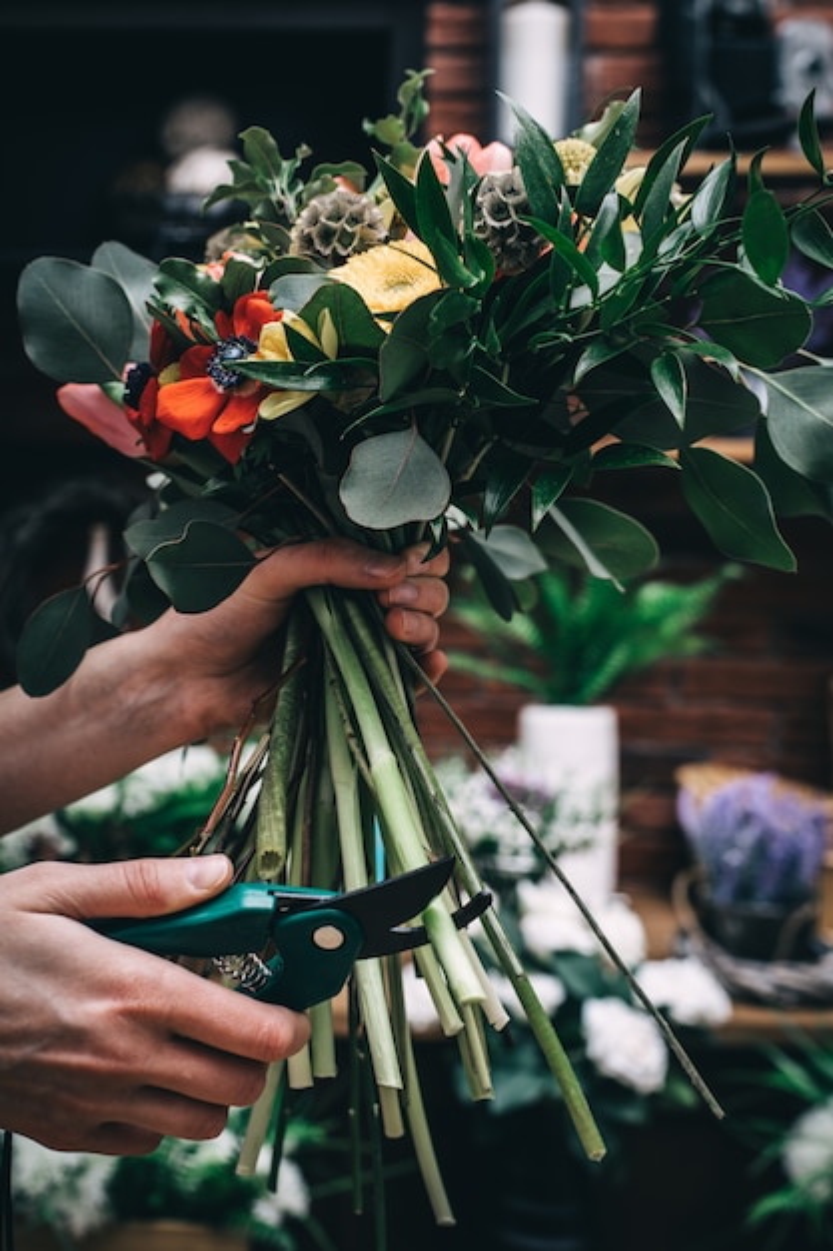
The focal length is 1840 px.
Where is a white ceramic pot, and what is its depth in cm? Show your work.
Pixel: (578, 786)
Edges: (560, 704), (604, 902)
Size in the image = √((604 − 560)² + (902 − 704)²) = 203 px
True size ≈ 17.4 cm
Depth = focal length × true size / size in the image = 1840 × 17.4 / 203 = 157.7 cm
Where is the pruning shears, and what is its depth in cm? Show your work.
Pixel: (296, 930)
Edges: (104, 934), (488, 902)
Size in the image = √((488 − 104)² + (934 − 902)²) = 385 px
True size ≈ 18.0 cm
Depth = focal length × true size / size in the image = 1840 × 18.0 / 385 = 86.0 cm
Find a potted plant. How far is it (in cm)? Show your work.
Pixel: (580, 684)
Edges: (576, 888), (592, 576)
Size in the image = √((592 − 576)² + (888 − 576)²) = 312 px
True size ≈ 27.6 cm
Depth = focal length × true size / size in the image = 1840 × 27.6 / 312 = 162.8 cm
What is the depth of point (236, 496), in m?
0.955
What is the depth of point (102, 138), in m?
1.750
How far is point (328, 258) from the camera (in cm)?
90.8
